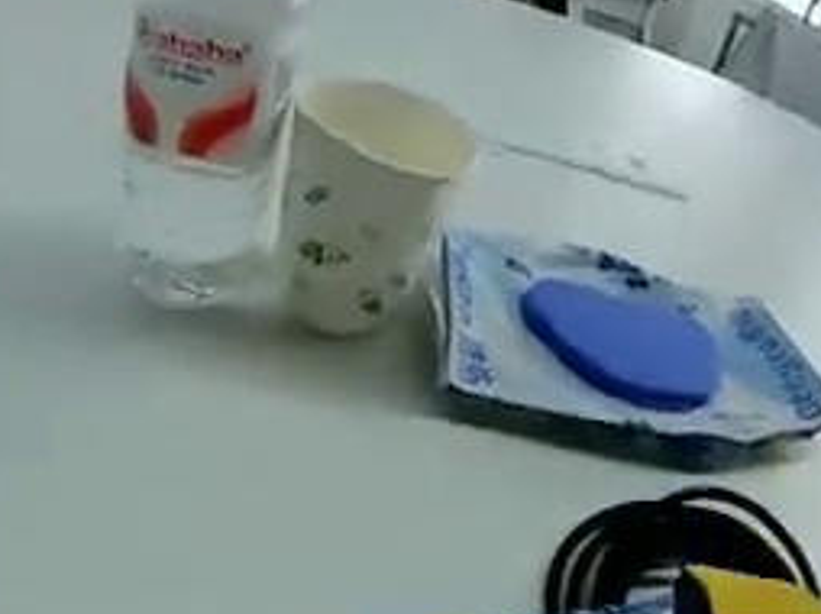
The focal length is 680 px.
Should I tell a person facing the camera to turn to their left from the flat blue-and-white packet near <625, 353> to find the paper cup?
no
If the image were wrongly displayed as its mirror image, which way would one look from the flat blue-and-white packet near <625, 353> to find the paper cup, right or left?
right
